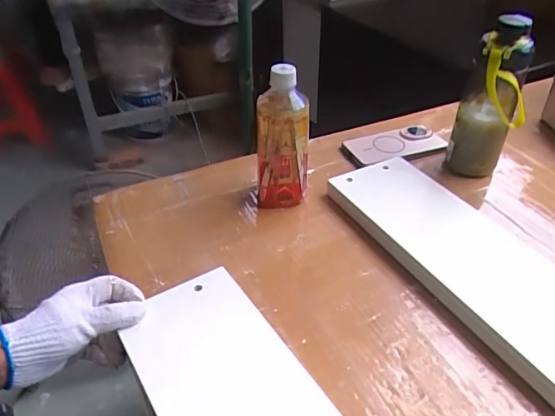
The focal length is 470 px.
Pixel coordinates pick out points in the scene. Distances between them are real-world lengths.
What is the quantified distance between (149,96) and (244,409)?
2.154m

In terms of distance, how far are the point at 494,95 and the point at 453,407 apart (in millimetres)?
411

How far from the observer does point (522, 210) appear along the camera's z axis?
0.632 m

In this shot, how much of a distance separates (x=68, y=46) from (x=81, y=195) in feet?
3.845

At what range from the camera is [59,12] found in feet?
6.567

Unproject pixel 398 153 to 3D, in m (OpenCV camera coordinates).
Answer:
(0.193, -0.087, 0.741)

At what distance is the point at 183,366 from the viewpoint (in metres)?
0.463

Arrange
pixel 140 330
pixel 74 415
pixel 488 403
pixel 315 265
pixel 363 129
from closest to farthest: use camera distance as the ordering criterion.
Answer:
pixel 488 403 < pixel 140 330 < pixel 315 265 < pixel 363 129 < pixel 74 415

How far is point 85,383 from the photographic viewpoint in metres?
1.336

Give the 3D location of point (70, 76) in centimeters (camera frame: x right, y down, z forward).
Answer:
(-101.4, -64.4, 227.6)

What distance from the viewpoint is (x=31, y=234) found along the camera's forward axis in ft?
4.425

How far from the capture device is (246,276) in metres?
0.544

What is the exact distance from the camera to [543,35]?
98.2cm

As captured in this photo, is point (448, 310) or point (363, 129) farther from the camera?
point (363, 129)

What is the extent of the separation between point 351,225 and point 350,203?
48 millimetres

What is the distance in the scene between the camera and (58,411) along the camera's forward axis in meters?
1.305

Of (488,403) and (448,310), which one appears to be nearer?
(488,403)

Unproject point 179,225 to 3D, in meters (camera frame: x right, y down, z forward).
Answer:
(-0.124, 0.023, 0.588)

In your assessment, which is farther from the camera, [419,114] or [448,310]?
[419,114]

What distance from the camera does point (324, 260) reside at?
0.559m

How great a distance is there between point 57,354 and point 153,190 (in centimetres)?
29.3

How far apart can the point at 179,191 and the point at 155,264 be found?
145 millimetres

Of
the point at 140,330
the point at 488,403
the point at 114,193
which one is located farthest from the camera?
the point at 114,193
